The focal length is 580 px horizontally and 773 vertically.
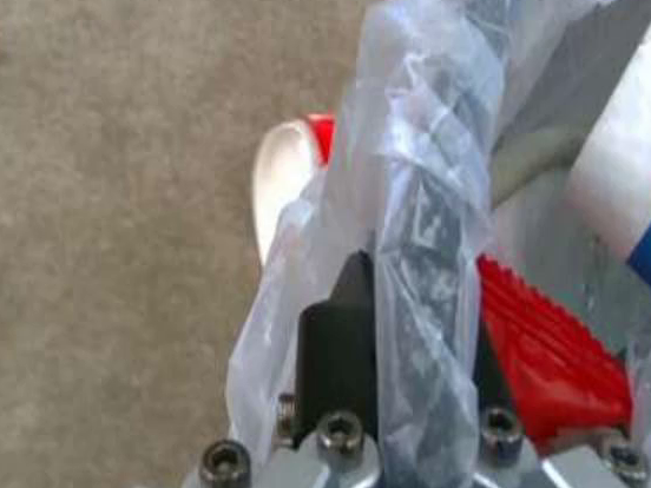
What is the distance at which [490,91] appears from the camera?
0.113 meters

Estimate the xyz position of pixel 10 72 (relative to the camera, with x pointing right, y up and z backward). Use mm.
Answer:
(-256, 104, -474)

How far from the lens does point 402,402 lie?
3.77 inches

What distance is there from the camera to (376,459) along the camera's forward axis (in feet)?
0.307

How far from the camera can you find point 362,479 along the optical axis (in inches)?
3.57

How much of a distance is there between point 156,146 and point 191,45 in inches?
3.61

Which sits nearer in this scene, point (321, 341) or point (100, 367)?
point (321, 341)

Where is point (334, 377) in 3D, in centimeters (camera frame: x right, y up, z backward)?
(0.2, -1.9, -10.7)

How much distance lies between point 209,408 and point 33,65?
269mm

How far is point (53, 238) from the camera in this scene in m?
0.418

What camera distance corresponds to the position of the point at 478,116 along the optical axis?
11.2 cm

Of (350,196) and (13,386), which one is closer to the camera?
(350,196)

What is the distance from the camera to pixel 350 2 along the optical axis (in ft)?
1.911

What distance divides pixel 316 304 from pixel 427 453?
0.035m

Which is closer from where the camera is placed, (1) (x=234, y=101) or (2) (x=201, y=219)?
(2) (x=201, y=219)

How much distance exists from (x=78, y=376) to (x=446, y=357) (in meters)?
0.341

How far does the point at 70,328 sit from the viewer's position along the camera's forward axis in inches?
15.43

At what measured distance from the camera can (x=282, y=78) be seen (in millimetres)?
524

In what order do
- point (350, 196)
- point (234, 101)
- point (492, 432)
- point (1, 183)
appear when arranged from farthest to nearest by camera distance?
point (234, 101)
point (1, 183)
point (350, 196)
point (492, 432)

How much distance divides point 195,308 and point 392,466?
1.103 ft

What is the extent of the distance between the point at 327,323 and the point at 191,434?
28.7 centimetres

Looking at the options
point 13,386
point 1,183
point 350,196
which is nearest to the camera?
point 350,196

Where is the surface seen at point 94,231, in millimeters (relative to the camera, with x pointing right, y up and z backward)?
(-169, 6, -426)
